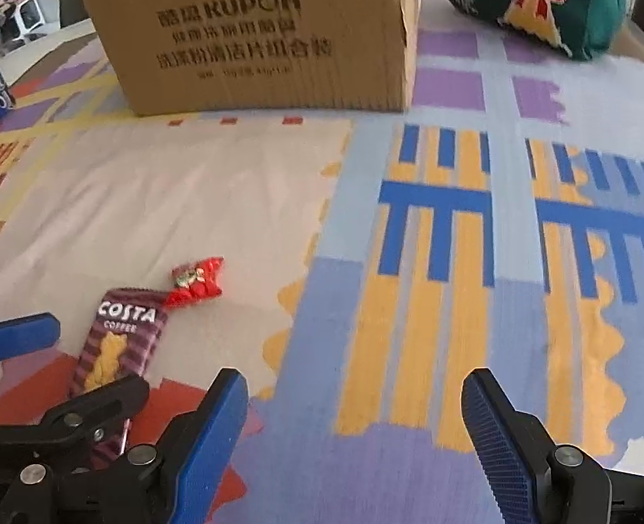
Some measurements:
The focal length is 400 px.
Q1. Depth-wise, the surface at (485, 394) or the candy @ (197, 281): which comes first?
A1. The surface at (485, 394).

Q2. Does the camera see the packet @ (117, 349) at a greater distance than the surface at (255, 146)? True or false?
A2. False.

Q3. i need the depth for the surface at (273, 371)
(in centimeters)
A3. 16.6 cm.

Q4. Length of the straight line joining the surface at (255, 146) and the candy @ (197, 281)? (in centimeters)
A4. 11.2 cm.

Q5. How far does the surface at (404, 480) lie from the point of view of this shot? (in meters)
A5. 0.132 m.

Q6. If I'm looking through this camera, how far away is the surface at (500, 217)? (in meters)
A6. 0.195 m.

